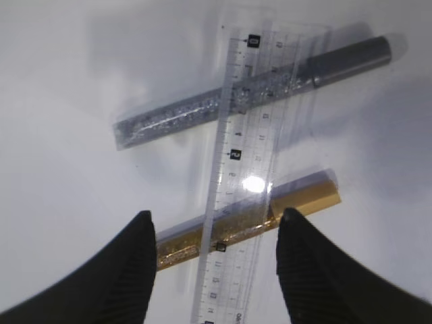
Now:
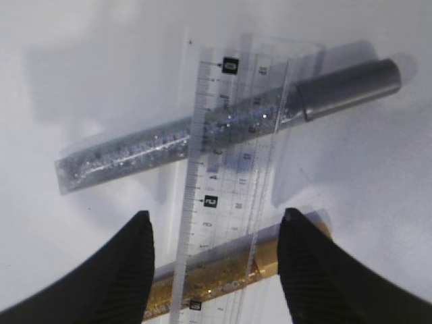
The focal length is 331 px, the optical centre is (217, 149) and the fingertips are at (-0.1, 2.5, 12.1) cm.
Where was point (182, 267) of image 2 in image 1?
[211, 212]
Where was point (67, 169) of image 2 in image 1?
[123, 129]
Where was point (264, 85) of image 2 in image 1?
[280, 56]
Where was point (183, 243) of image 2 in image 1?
[213, 190]
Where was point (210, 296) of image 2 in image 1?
[233, 239]
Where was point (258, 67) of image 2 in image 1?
[275, 41]
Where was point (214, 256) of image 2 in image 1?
[238, 202]
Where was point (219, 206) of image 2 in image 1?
[242, 158]
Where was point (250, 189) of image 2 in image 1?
[268, 144]
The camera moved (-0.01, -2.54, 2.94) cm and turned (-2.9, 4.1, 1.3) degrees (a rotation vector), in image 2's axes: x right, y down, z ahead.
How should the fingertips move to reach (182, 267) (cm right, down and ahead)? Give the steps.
Same point in image 1: (211, 212)
Lens distortion: small
Without the rotation = (211, 212) rotated by (2.9, -4.1, -1.3) degrees = (189, 195)
Parallax in y = 195 − 267 = -72 px
Pixels from centre = 195 − 149 = 46 px
Depth = (focal length × move down − pixels from centre × move ahead) / parallax = (331 × (-2.54) − 46 × 2.94) / (-72) = (-840.74 − 135.24) / (-72) = -975.98 / (-72) = 13.6 cm
Right of the camera = (x − centre x) × depth / focal length = (182 − 217) × 13.6 / 331 = -1.4 cm
Down from the camera = (y − centre y) × depth / focal length = (267 − 149) × 13.6 / 331 = 4.8 cm
Offset = (right, down, depth) − fingertips = (-1.4, 4.8, 13.6) − (-0.1, 2.5, 12.1) = (-1.3, 2.3, 1.5) cm
Would the fingertips close on that exact spot? no
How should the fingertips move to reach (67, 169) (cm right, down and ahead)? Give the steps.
Same point in image 1: (123, 129)
Lens distortion: small
Without the rotation = (123, 129) rotated by (2.9, -4.1, -1.3) degrees = (96, 114)
Parallax in y = 114 − 169 = -55 px
Pixels from centre = 114 − 149 = -35 px
Depth = (focal length × move down − pixels from centre × move ahead) / parallax = (331 × (-2.54) − (-35) × 2.94) / (-55) = (-840.74 − (-102.9)) / (-55) = -737.84 / (-55) = 13.4 cm
Right of the camera = (x − centre x) × depth / focal length = (67 − 217) × 13.4 / 331 = -6.1 cm
Down from the camera = (y − centre y) × depth / focal length = (169 − 149) × 13.4 / 331 = 0.8 cm
Offset = (right, down, depth) − fingertips = (-6.1, 0.8, 13.4) − (-0.1, 2.5, 12.1) = (-6.0, -1.7, 1.3) cm
Would the fingertips close on that exact spot? no
